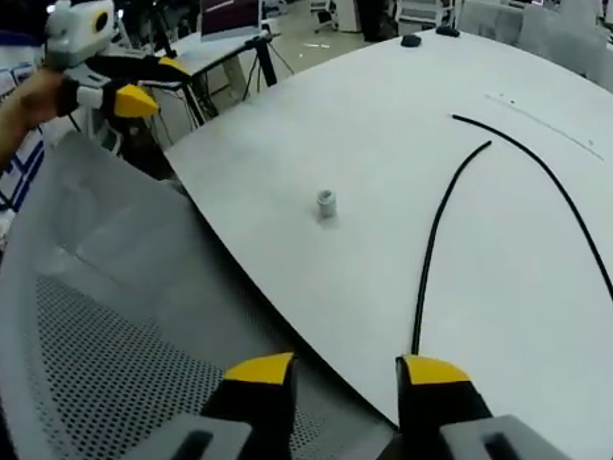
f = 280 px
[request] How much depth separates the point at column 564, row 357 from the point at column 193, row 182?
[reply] 30.1 cm
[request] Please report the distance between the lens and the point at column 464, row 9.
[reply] 75.9 cm
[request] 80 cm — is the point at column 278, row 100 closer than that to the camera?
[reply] Yes
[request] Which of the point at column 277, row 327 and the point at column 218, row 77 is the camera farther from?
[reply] The point at column 218, row 77
